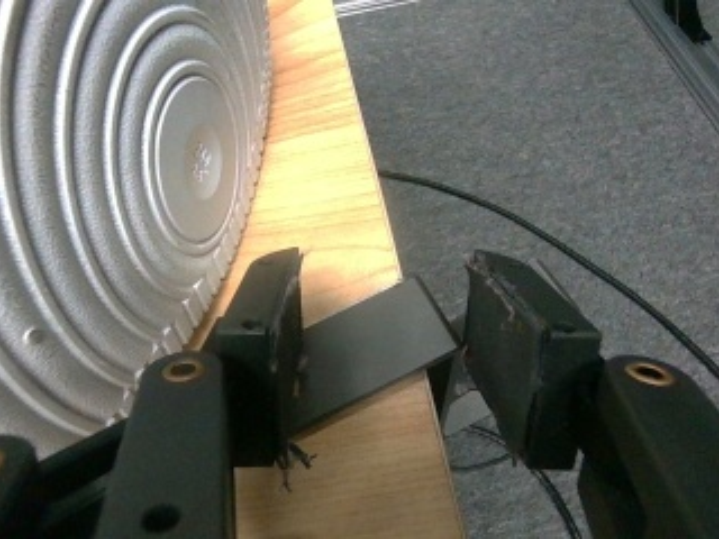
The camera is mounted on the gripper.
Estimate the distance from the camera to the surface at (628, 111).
979 mm
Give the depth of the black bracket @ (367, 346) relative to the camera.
112 mm
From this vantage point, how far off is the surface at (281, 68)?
169 mm
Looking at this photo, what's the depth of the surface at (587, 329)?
73 mm
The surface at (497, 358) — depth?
86 mm
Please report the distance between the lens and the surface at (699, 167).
895 mm
